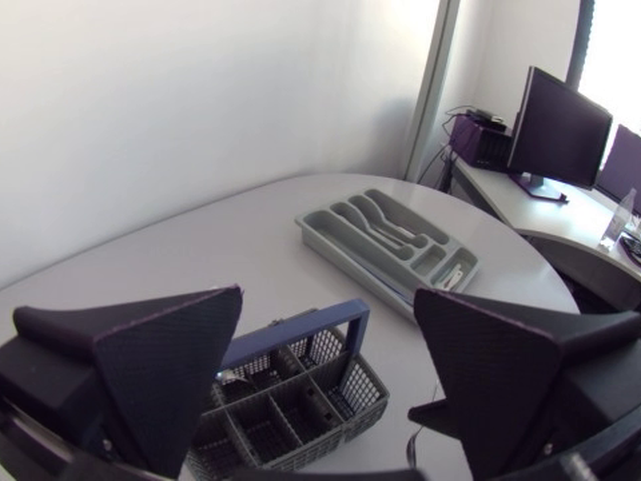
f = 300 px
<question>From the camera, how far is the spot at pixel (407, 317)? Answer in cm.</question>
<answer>That's 51.9 centimeters.</answer>
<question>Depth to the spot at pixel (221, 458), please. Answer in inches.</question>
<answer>Estimated at 11.7 inches.</answer>
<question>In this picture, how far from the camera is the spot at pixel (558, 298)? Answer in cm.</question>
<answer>Roughly 60.7 centimeters from the viewpoint.</answer>
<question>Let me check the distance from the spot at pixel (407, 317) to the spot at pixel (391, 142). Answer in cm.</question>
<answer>It comes to 96.3 centimeters.</answer>
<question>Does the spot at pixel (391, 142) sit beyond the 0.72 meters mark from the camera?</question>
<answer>yes</answer>
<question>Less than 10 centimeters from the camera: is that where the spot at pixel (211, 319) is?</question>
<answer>yes</answer>
